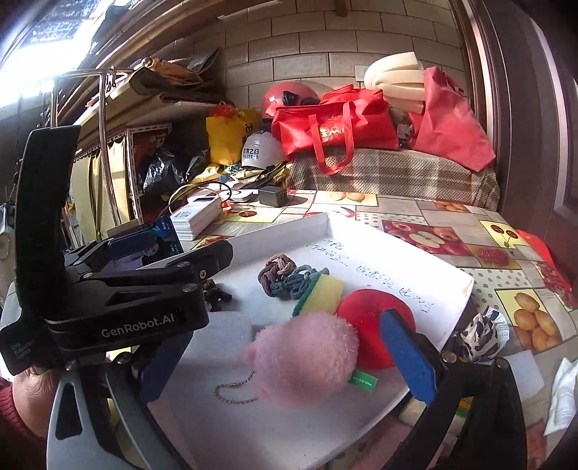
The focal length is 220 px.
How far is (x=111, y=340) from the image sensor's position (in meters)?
0.064

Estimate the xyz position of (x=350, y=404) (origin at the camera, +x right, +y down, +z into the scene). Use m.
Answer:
(0.045, 0.113, 0.124)

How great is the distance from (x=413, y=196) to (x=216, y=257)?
2.224ft

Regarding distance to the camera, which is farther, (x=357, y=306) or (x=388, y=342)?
(x=357, y=306)

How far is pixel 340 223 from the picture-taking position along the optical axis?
33.9 cm

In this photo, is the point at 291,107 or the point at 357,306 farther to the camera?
the point at 291,107

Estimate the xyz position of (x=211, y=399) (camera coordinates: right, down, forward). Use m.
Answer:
(-0.056, 0.115, 0.131)

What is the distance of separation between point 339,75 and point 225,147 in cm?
61.3

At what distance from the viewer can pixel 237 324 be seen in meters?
0.176

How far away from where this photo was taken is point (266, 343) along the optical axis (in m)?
0.126

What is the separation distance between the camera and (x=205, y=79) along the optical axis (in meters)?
0.847

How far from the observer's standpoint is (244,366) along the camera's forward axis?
160mm

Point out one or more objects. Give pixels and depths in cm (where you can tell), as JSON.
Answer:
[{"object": "yellow-green sponge", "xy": [322, 293], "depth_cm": 17.6}, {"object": "pink plush ball", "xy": [303, 354], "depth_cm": 11.3}, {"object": "red plush", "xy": [372, 315], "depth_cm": 14.2}, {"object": "patterned cloth", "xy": [481, 333]}]

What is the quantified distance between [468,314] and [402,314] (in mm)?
127

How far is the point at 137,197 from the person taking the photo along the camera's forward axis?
872 millimetres

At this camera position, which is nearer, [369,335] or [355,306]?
[369,335]

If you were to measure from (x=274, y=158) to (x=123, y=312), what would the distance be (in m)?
0.833

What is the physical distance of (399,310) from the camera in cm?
14.9
